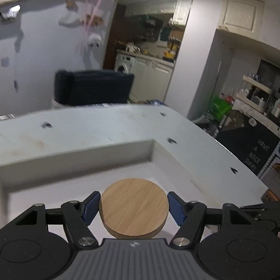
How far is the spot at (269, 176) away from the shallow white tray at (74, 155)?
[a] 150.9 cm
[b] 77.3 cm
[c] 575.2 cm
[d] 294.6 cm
a
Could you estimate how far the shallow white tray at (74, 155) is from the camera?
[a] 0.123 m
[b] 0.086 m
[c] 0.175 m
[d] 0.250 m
d
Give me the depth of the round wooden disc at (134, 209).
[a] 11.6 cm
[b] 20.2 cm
a
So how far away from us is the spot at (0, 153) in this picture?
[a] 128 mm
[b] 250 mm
b
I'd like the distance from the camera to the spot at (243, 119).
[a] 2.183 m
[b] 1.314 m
b
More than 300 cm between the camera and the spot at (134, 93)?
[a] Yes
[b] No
b
